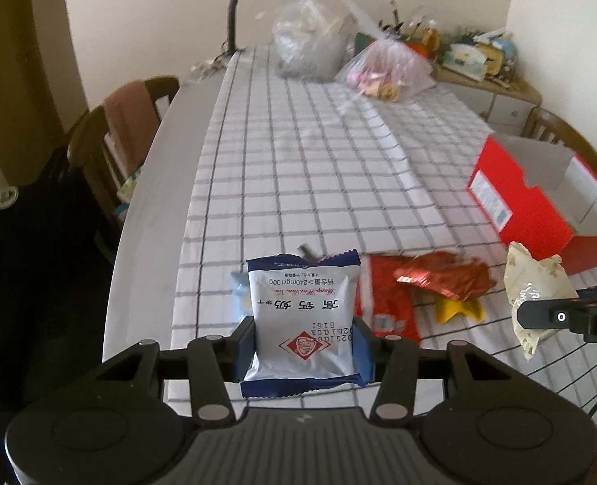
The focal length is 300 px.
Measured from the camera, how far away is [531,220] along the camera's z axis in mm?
307

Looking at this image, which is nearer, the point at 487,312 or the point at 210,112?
the point at 487,312

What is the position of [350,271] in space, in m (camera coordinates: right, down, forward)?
(0.026, 0.014, 0.151)

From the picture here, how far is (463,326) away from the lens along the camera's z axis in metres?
0.286

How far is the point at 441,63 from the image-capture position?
0.911m

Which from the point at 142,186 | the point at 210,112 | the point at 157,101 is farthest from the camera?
the point at 157,101

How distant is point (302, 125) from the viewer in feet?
1.793

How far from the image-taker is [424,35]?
81.6cm

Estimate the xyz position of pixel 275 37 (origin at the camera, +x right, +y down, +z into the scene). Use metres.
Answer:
(-0.061, -0.531, 0.657)

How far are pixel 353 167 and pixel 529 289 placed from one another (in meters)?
0.343

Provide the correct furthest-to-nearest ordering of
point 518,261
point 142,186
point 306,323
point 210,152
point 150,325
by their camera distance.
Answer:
point 210,152, point 142,186, point 150,325, point 518,261, point 306,323

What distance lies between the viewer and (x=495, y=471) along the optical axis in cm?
3.4

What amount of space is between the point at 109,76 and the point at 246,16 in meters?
0.565

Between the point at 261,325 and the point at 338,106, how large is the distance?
59.7cm

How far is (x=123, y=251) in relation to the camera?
0.340 meters

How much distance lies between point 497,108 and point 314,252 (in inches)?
42.38

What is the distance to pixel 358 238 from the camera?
1.195 feet

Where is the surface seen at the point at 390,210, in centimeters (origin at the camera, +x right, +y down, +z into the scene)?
(12.6, -4.5, 40.1)

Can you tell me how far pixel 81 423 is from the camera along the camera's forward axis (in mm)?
45

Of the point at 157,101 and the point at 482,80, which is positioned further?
the point at 482,80

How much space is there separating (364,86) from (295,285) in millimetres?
671

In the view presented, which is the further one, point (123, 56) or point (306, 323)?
point (123, 56)

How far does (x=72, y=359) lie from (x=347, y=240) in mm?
495
